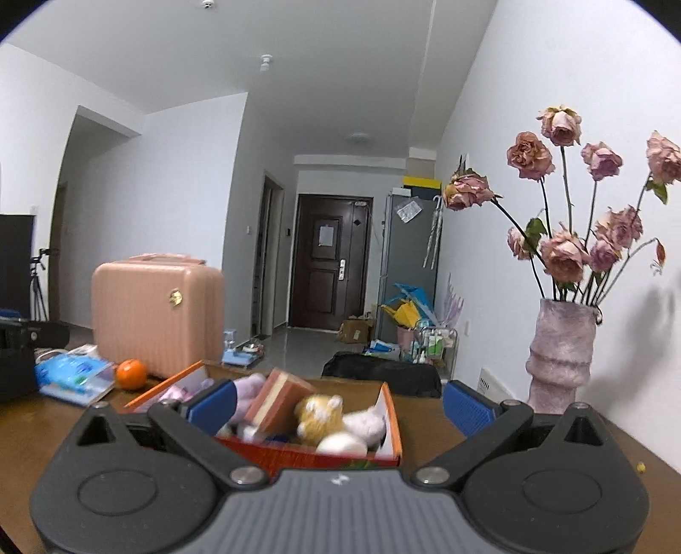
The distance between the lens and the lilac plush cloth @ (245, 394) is 14.3 inches.
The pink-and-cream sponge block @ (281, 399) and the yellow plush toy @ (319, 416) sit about 1.9 inches from each other.
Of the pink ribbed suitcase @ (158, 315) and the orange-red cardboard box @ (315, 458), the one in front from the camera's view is the orange-red cardboard box.
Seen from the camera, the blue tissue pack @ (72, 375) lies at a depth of 15.1 inches.
